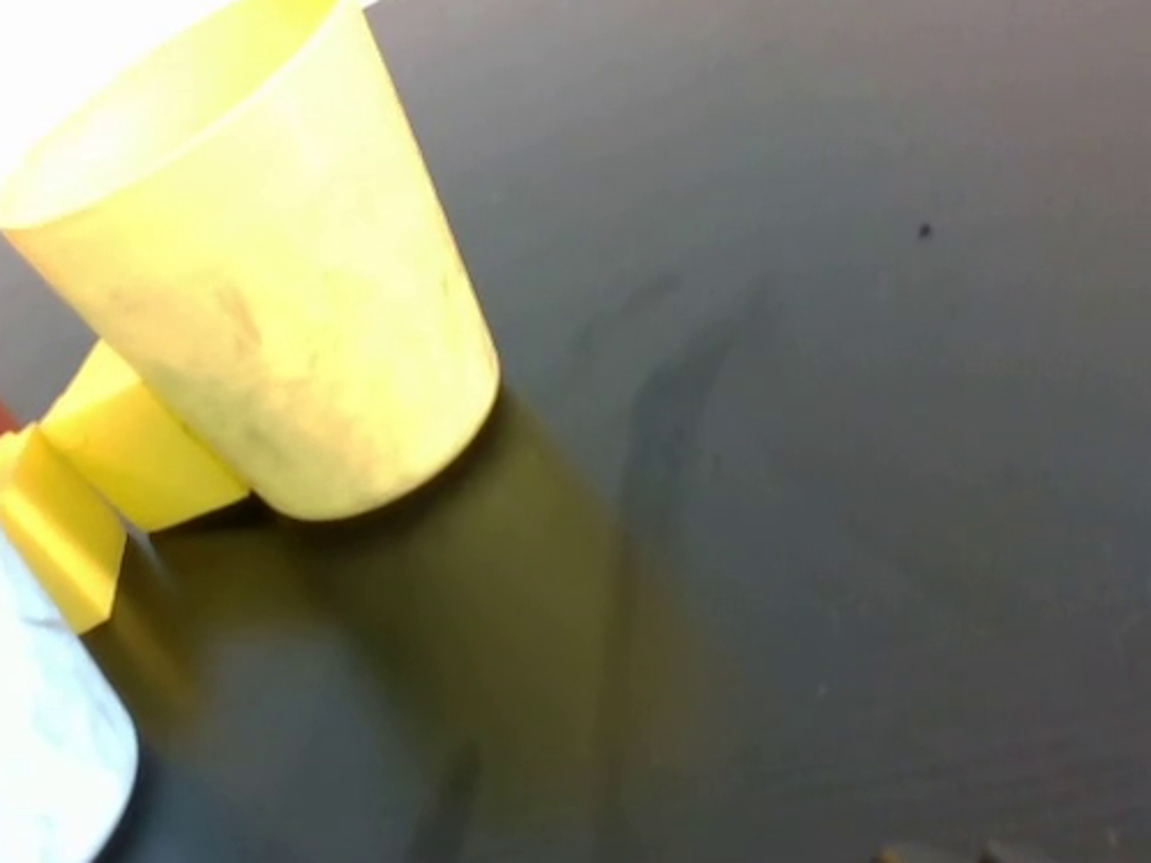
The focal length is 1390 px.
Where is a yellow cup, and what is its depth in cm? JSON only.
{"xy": [236, 218], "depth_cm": 22.3}
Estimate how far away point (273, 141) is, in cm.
21.9
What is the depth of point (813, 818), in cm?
17.0
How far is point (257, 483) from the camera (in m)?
0.269
